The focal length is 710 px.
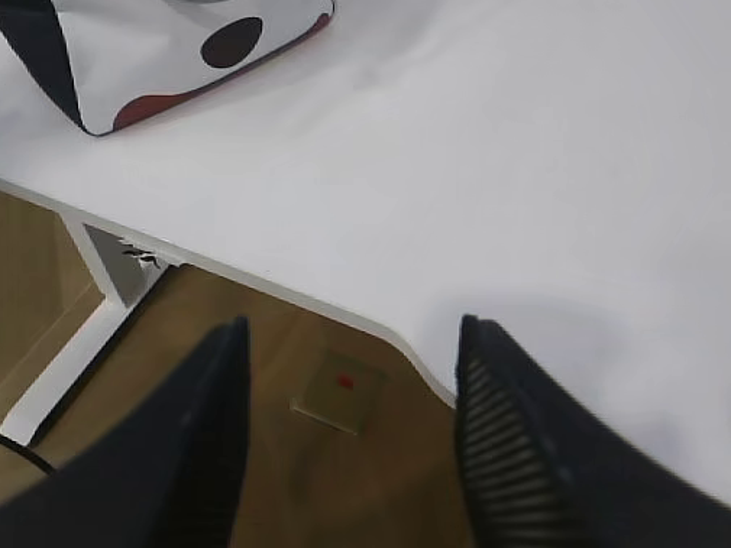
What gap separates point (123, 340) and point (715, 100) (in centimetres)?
116.4

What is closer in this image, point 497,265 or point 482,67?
point 497,265

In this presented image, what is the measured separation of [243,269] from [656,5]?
0.425m

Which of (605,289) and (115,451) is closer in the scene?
(115,451)

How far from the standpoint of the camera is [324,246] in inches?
17.89

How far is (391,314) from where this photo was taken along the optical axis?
422 millimetres

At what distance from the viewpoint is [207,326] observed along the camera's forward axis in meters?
1.408

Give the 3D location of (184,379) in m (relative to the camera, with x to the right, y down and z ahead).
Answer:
(-0.024, 0.014, 0.097)

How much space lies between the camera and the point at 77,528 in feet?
0.220

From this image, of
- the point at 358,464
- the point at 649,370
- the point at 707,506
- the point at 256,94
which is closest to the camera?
the point at 707,506

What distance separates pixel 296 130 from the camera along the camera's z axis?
0.519 m

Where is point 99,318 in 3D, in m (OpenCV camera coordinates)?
(-0.514, 0.086, 1.379)

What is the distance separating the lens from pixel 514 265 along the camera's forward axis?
440 millimetres

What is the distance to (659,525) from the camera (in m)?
0.068

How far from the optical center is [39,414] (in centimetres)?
126.9

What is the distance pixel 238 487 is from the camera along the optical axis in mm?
115

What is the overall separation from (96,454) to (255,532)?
117.9 cm

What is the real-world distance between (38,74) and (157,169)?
0.104 m

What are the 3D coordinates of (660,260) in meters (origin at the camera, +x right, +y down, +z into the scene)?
(0.180, -0.008, 0.439)

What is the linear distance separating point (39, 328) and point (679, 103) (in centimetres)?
127.6

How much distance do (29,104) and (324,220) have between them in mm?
258

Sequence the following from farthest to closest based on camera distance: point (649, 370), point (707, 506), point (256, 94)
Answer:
1. point (256, 94)
2. point (649, 370)
3. point (707, 506)

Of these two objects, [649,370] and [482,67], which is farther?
[482,67]
